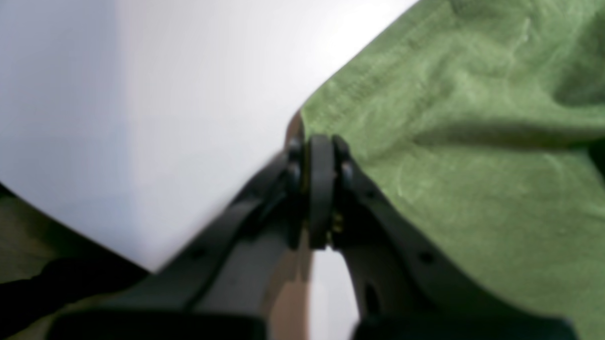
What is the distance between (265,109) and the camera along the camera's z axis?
112mm

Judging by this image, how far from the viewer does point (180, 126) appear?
109 mm

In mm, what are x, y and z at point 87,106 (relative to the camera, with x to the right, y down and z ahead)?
(-82, -24, 105)

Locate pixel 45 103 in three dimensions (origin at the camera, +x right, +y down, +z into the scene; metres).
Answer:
(-0.096, -0.025, 0.103)

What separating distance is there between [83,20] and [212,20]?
0.047 metres

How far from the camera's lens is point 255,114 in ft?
0.367

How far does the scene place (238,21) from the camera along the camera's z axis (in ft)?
0.355

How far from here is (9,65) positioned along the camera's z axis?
10.1 cm

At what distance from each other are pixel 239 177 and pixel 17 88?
0.087m

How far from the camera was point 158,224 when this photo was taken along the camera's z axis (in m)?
0.111

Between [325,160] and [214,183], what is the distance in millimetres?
48

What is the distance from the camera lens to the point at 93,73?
0.105 metres

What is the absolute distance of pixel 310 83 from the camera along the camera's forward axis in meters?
0.113

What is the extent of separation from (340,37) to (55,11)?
0.108 m

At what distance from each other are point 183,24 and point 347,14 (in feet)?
0.216

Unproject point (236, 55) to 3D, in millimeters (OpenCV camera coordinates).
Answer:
(-26, -46, 109)

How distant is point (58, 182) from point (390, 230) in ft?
0.402

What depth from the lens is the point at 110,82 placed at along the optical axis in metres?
0.105
